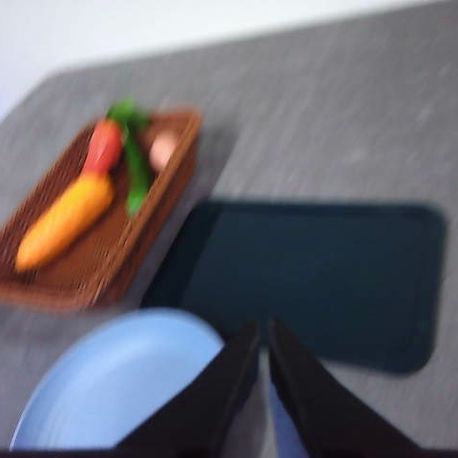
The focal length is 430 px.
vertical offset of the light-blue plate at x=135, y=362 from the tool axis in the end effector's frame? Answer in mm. Down 177 mm.
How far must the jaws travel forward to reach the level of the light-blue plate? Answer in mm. ~210 mm.
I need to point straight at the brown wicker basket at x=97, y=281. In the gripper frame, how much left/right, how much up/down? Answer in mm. Left 145 mm / down 111 mm.
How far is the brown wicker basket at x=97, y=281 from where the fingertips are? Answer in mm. ~298 mm.
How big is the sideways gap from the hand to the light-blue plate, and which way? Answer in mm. Left 112 mm.
